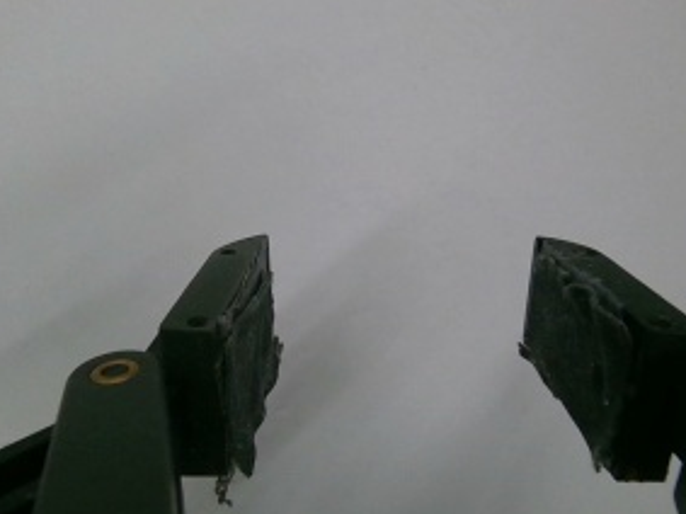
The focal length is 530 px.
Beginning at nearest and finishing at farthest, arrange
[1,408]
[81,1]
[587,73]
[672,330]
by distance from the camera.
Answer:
[672,330] → [1,408] → [81,1] → [587,73]

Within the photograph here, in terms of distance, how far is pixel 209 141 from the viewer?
16.3cm

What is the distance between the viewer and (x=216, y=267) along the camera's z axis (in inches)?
3.49

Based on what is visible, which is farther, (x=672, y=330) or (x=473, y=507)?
(x=473, y=507)

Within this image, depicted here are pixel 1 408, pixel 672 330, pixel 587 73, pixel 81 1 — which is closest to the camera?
pixel 672 330

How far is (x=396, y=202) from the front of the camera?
165 mm

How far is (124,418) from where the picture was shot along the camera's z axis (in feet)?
0.20

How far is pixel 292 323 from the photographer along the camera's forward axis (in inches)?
5.61

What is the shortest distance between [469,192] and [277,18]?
93 mm

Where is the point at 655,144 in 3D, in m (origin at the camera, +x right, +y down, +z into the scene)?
(0.116, -0.042, 0.194)

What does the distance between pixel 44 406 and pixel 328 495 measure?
71 millimetres

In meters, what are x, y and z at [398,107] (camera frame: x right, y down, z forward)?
(0.019, -0.051, 0.181)

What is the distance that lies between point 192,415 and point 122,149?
4.36 inches

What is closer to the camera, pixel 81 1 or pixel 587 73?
pixel 81 1

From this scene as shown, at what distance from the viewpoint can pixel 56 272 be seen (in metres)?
0.14

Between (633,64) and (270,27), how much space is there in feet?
0.48

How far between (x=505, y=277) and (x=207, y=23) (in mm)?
132

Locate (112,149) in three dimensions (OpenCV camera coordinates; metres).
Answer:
(-0.068, -0.032, 0.157)

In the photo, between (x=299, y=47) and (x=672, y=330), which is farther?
(x=299, y=47)

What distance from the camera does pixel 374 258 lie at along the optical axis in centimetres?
15.5

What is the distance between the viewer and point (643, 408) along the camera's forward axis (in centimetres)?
7.3

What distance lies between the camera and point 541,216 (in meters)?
0.17

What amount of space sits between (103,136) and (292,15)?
8.1 centimetres
